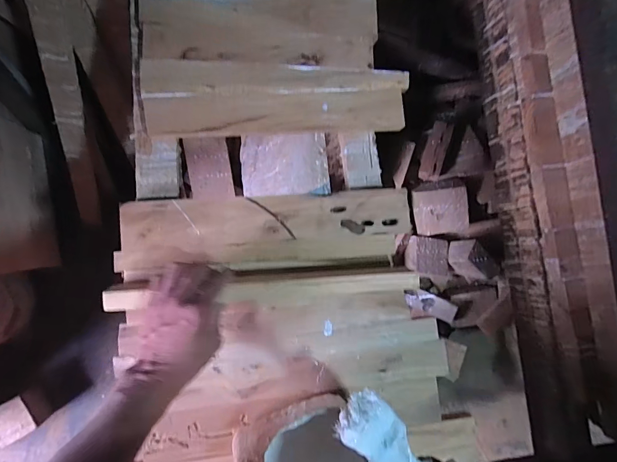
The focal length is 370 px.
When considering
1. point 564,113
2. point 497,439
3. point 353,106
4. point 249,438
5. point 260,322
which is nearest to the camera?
point 249,438

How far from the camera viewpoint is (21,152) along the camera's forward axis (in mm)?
959

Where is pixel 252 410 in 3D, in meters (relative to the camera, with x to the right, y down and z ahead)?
(-0.078, 0.243, 0.493)

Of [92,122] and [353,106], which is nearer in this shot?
[353,106]

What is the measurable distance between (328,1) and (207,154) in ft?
1.968

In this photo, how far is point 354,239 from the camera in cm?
54.4

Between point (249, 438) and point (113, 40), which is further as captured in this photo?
point (113, 40)

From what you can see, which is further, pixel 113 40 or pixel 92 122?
pixel 92 122

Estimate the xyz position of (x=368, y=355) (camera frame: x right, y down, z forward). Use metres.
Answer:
(0.081, 0.176, 0.535)

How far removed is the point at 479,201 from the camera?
3.969 feet

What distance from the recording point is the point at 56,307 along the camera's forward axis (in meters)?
1.064

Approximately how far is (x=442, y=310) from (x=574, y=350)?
2.144 ft

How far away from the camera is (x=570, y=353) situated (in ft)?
2.069

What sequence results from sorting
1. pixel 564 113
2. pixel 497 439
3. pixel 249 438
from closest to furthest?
1. pixel 249 438
2. pixel 564 113
3. pixel 497 439

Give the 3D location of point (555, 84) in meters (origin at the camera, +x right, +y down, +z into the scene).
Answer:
(0.385, -0.232, 0.631)

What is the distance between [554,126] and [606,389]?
0.415 m

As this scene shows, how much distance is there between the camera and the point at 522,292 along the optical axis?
0.692 meters

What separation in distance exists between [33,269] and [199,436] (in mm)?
804

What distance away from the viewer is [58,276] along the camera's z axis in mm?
1051

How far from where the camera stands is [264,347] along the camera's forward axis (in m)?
0.503

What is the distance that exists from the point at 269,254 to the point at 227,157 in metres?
0.626

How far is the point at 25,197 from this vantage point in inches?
37.58

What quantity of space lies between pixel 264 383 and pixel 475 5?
766 millimetres
